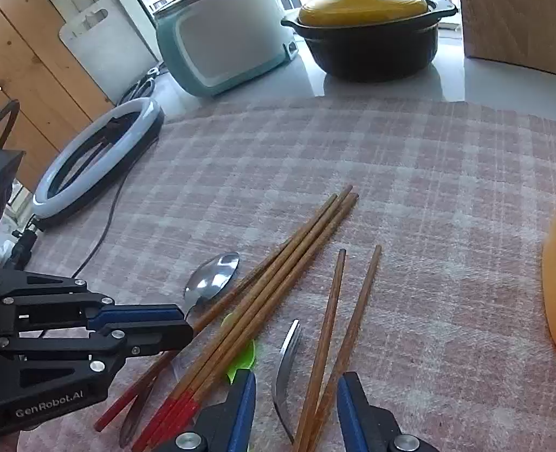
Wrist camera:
(1) What is the distance between the camera and pixel (79,131)? Answer in a sentence.
Solution: Looking through the camera, pixel (79,131) is about 55.2cm away.
(2) Which one is more in the foreground, pixel (256,424) or pixel (356,430)? Answer in a sentence.
Solution: Depth-wise, of pixel (256,424) and pixel (356,430), the nearer is pixel (356,430).
(3) Could you estimate how far pixel (423,333) is from the camera? Answer in a sentence.
Solution: The depth at pixel (423,333) is 16.3cm.
(4) Let me know the depth of pixel (230,361). Answer in a sentence.
Solution: In this image, the depth of pixel (230,361) is roughly 18.2cm.
(5) please estimate depth for pixel (280,378)
Answer in a sentence.
Solution: Pixel (280,378) lies at roughly 17.0cm from the camera.
(6) How far does the camera sit from pixel (190,364)? Answer in a sentence.
Solution: The depth at pixel (190,364) is 20.0cm.
